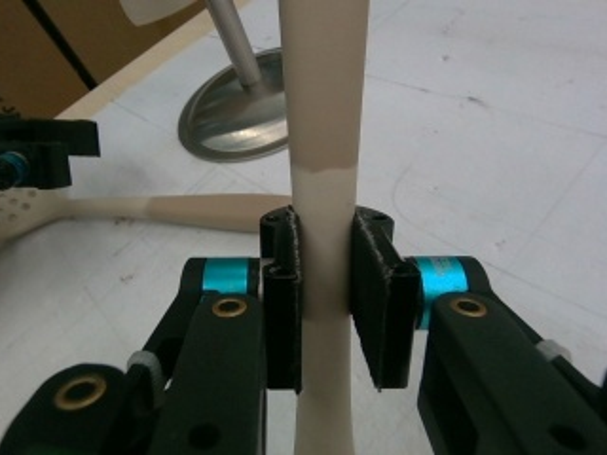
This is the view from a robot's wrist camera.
The estimated depth of the point at (389,194) from the camera is 238 millimeters.
Of the point at (374,116) and the point at (429,306), the one sitting further away is the point at (374,116).
Seen from the camera, the point at (59,175) lies at a depth of 202 millimeters.
The depth of the point at (164,285) is 241 millimeters.
For the point at (526,40) versus the point at (331,154), the deeper object is the point at (526,40).
Straight-line distance, the point at (374,116) to the point at (331,154): 216 millimeters.
